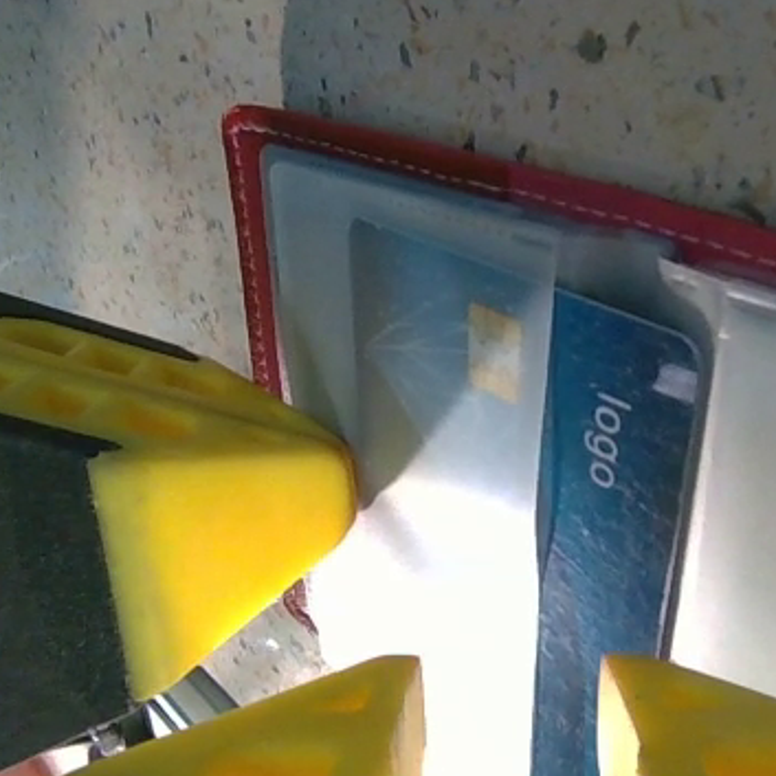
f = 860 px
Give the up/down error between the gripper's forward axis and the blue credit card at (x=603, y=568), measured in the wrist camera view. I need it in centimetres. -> up: 0.8 cm
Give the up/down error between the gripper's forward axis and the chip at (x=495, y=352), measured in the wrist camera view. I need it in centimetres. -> up: 3.0 cm
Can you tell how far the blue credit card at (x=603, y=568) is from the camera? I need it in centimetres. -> about 10.1 cm
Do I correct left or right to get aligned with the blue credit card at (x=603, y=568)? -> right
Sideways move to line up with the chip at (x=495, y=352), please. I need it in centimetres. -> left: 0.2 cm
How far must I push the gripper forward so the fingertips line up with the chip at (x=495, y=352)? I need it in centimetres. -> about 2.3 cm
